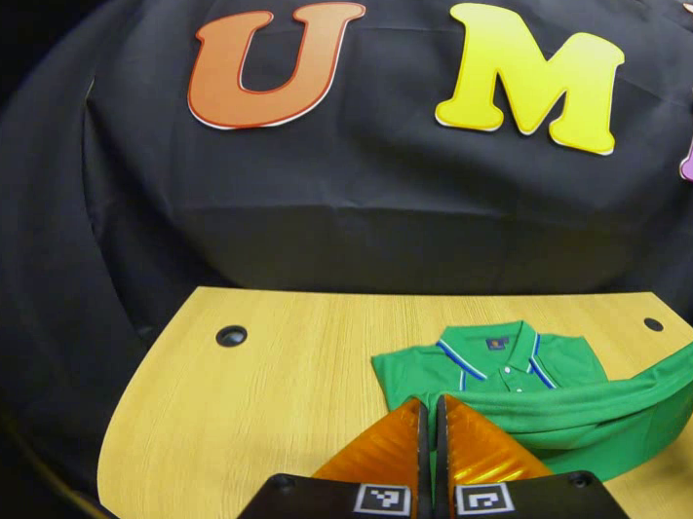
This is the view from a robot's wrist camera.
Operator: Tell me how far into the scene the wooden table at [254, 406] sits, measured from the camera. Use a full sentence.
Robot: Looking through the camera, the wooden table at [254, 406] is about 32.5 cm away.
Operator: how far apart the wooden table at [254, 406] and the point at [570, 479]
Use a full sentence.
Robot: The wooden table at [254, 406] and the point at [570, 479] sit about 35.1 cm from each other.
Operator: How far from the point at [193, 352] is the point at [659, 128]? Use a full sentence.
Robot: The distance separating the point at [659, 128] and the point at [193, 352] is roughly 92.6 cm.
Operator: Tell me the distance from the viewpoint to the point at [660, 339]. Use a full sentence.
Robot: The depth at the point at [660, 339] is 33.7 cm.
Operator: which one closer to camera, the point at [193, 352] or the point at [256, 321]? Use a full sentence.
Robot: In the depth comparison of the point at [193, 352] and the point at [256, 321], the closer one is the point at [193, 352].
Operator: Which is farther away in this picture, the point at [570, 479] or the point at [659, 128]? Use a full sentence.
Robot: Comparing how far the point at [570, 479] and the point at [659, 128] are from the camera, the farther is the point at [659, 128].
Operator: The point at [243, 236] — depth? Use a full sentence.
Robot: Measured from the camera, the point at [243, 236] is 52.0 cm away.
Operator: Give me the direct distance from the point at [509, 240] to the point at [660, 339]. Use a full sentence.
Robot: The distance from the point at [509, 240] to the point at [660, 339] is 38.6 cm.
